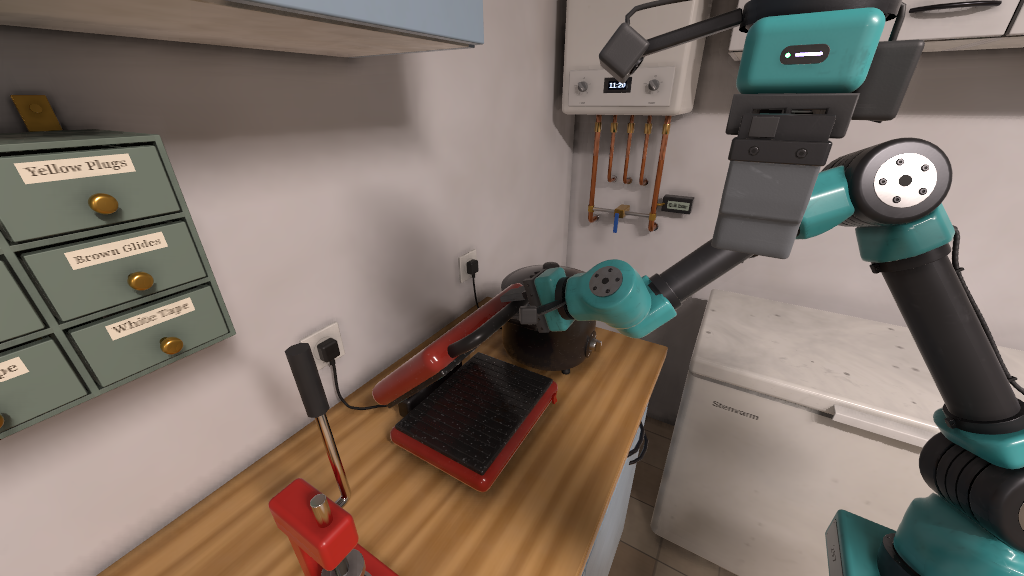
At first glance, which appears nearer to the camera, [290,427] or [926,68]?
[290,427]

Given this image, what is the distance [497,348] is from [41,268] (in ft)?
2.70

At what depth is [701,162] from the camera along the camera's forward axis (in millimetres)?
1448

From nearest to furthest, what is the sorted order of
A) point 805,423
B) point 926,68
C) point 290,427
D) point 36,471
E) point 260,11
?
point 260,11 < point 36,471 < point 290,427 < point 805,423 < point 926,68

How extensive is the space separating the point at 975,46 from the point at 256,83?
161.9 centimetres

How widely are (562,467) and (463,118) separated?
0.87 metres

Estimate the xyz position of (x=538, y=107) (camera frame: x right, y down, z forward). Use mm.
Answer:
(93, -634, 1343)

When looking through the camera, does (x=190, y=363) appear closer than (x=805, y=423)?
Yes

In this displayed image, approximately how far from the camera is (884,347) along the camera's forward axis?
112.1 centimetres

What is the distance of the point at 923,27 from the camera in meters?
0.85

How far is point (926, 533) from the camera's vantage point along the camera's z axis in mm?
575

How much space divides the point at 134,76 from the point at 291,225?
0.27 m

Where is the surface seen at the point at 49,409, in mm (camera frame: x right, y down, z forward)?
(-419, 110, 347)

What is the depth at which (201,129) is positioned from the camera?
0.54m

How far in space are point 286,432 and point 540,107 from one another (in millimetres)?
1231

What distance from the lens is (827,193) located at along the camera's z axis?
20.07 inches

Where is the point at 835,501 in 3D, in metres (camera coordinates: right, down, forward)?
(0.877, 0.579, 1.038)

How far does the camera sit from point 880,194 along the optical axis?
1.607ft

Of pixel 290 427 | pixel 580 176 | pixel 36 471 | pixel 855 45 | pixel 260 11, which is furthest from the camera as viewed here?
pixel 580 176

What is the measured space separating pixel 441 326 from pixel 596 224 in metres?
0.95

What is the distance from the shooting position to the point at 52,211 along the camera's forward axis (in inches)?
12.69

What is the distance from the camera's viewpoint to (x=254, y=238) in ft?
2.09
